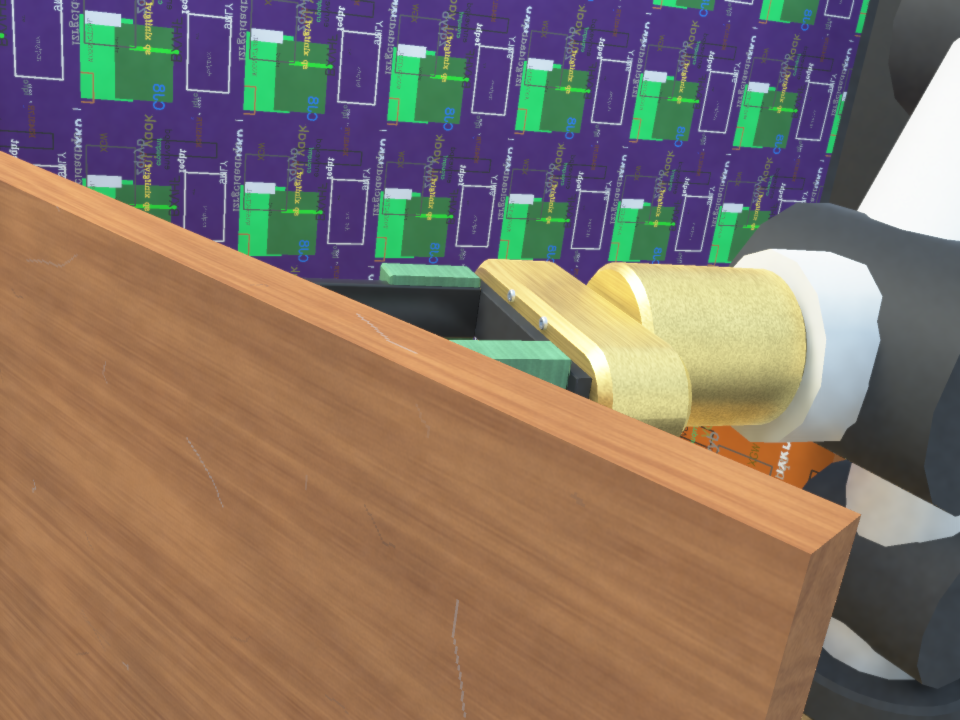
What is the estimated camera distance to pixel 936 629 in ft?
1.996

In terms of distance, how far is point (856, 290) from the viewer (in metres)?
0.401

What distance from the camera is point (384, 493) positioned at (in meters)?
0.210

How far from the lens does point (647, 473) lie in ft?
0.543

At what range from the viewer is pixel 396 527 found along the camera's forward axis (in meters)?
0.209

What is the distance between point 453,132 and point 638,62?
12.9 cm

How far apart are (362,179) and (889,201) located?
0.284 metres

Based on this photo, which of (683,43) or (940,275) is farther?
(683,43)

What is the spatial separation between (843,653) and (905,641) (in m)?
0.062

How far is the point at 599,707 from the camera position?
0.591 feet

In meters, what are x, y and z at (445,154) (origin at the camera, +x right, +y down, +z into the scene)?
(-0.021, -0.122, 0.584)

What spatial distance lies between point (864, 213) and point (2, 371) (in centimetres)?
37.8

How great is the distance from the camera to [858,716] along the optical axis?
64.0 centimetres

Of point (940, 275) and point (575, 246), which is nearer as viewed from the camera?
point (940, 275)

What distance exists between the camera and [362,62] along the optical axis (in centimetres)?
54.5

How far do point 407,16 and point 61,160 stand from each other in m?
0.200

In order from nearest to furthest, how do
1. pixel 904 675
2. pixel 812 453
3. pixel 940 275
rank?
pixel 940 275, pixel 904 675, pixel 812 453

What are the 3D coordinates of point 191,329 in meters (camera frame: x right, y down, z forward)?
(-0.073, -0.008, 0.248)

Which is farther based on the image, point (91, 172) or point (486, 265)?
point (91, 172)

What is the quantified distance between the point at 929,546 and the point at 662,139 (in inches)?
12.16

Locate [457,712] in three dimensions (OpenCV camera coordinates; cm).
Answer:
(-0.5, 7.4, 20.7)

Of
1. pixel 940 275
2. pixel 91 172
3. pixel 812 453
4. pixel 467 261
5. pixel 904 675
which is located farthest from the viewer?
pixel 812 453

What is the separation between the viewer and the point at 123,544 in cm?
29.5
